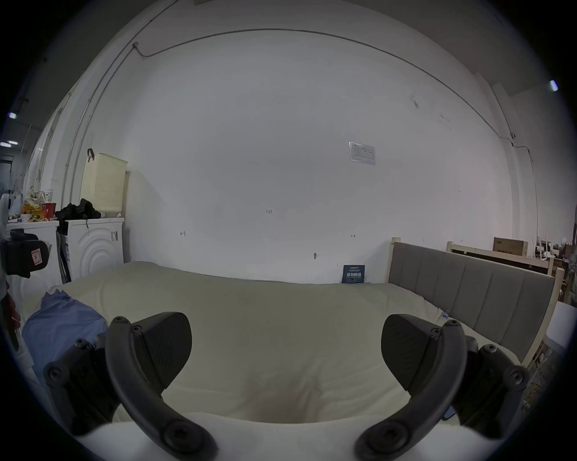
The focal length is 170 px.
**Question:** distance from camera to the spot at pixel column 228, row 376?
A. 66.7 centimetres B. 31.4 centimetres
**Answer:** B

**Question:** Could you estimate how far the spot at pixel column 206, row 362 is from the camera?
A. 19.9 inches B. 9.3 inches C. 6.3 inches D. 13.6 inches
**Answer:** D

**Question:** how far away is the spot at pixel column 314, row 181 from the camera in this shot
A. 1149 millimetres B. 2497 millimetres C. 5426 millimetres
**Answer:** A

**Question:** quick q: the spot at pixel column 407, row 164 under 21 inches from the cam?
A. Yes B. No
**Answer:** B

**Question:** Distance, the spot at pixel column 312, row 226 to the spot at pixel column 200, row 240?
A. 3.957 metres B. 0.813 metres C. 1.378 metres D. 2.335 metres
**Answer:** B

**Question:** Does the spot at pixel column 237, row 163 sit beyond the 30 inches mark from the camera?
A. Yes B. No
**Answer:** A

